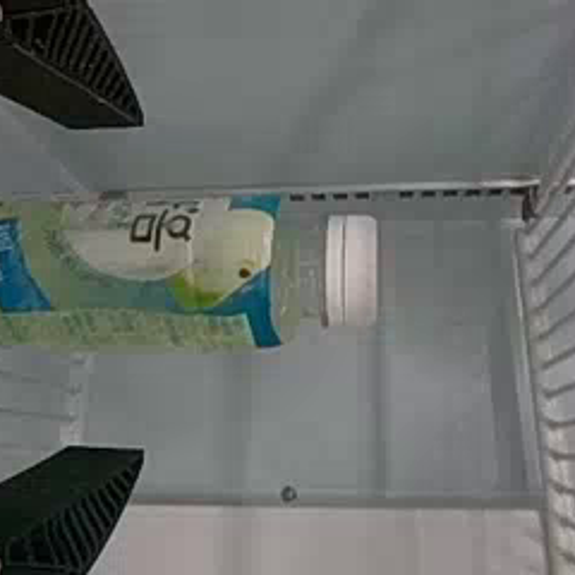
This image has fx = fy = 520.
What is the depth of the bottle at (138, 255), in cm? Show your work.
Physical size ≈ 5.0 cm
Opposite edges: (137, 201), (140, 345)
Apparent size = √((140 − 137)² + (345 − 201)²) = 144 px
Distance from the camera = focal length × physical size / apparent size = 520 × 5.0 / 144 = 18.1 cm
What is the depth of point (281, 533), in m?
0.298
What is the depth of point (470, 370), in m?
0.336
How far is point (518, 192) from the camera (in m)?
0.326
